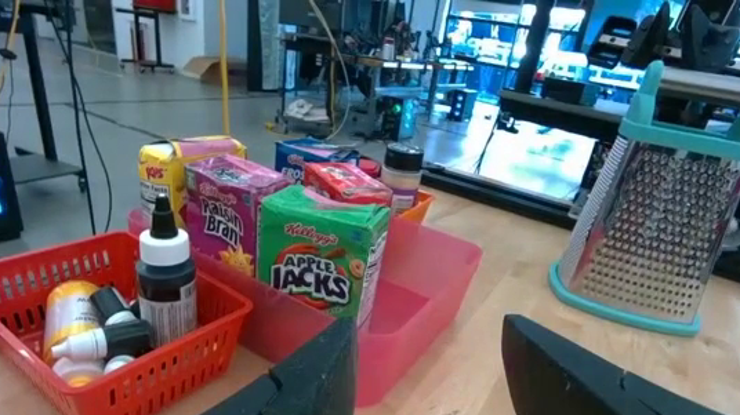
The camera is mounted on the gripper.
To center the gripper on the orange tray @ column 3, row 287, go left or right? Left.
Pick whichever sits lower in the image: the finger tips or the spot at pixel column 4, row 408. The spot at pixel column 4, row 408.
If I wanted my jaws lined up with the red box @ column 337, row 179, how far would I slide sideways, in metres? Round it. Left: 0.05 metres.
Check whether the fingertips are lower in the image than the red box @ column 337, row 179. Yes.
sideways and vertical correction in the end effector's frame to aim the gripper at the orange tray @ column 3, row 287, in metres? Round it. Left: 0.26 metres / down: 0.06 metres.
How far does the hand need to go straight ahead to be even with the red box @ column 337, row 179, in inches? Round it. 9 inches.
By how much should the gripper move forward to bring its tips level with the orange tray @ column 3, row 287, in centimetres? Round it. 16 centimetres.
